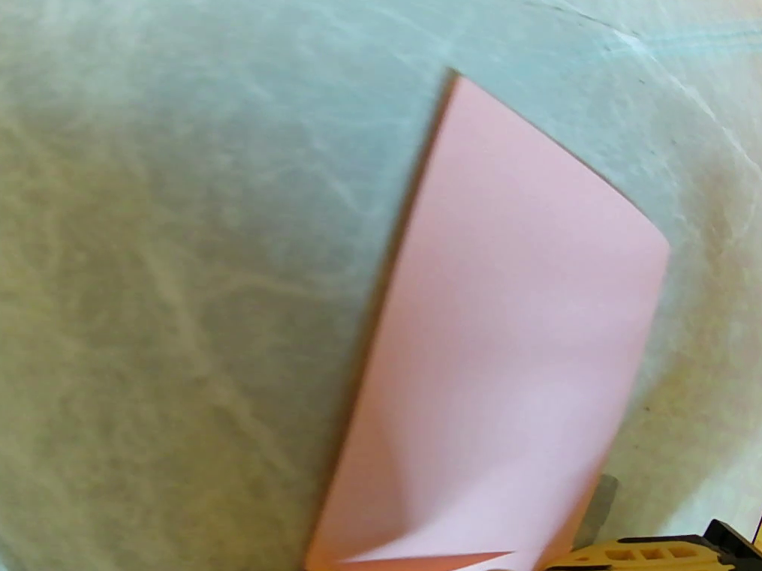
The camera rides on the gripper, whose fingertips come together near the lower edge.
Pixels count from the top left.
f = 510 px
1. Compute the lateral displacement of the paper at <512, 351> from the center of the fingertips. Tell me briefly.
Approximately 33 mm right.
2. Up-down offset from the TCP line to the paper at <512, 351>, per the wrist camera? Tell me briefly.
You need 28 mm up.
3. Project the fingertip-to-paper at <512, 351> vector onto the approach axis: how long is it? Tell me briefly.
I'd say 35 mm.
